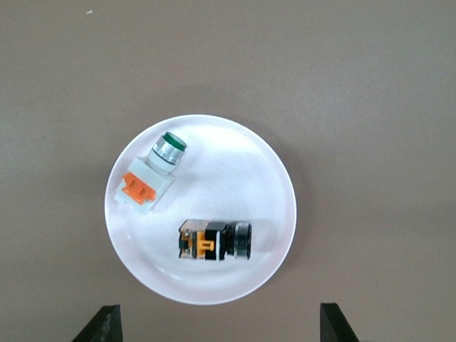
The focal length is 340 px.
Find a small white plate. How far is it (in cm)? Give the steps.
Location: (255, 155)
Opposite edges: (105, 209), (296, 209)
Size in the image = 296 − 105 = 191 px
True size ≈ 18.4 cm
Depth = focal length × true size ÷ size in the image = 340 × 18.4 ÷ 191 = 32.8 cm
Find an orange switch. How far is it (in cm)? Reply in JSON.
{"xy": [215, 242], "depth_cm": 30.4}
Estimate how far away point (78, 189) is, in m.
0.344
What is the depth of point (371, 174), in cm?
31.9
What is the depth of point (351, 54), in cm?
30.3
